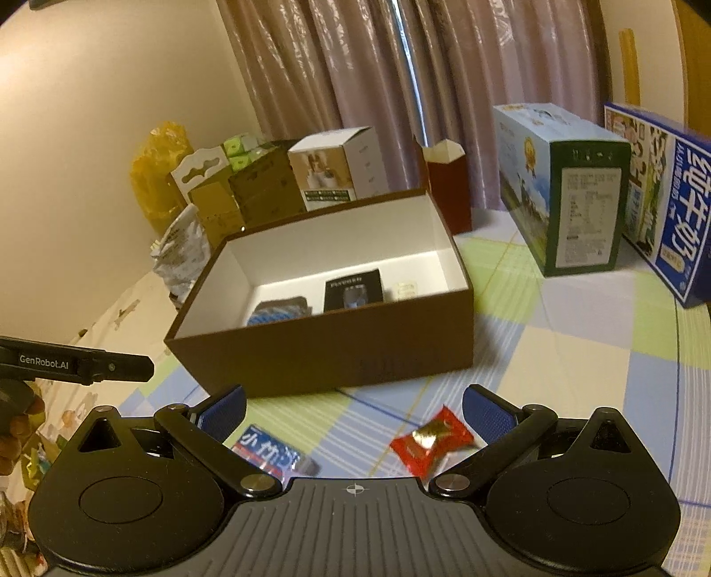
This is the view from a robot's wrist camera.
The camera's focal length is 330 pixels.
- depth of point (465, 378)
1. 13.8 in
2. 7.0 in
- 1
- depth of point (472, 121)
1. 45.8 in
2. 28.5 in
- 1
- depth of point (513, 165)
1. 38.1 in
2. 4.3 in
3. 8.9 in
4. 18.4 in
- 4
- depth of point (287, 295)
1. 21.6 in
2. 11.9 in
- 1
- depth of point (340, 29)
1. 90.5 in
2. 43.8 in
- 2
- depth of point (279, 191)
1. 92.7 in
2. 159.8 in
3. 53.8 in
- 3
